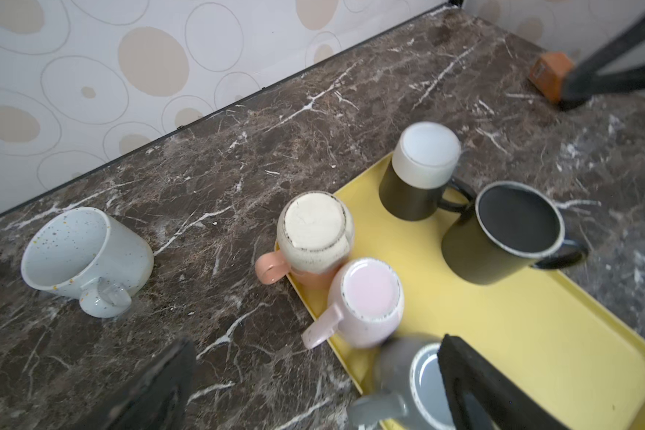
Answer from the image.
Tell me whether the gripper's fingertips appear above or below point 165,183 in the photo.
In the photo, the gripper's fingertips are below point 165,183.

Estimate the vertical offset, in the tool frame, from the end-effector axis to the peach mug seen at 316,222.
You'd move 4.0 cm down.

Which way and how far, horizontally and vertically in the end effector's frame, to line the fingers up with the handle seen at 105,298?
Move 21.9 cm left and 10.4 cm down.

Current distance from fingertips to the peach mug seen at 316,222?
17.1 cm, roughly.

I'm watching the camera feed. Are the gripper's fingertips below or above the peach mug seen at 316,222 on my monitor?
The gripper's fingertips appear below the peach mug seen at 316,222 in the shot.

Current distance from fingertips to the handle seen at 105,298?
27.6 cm, roughly.

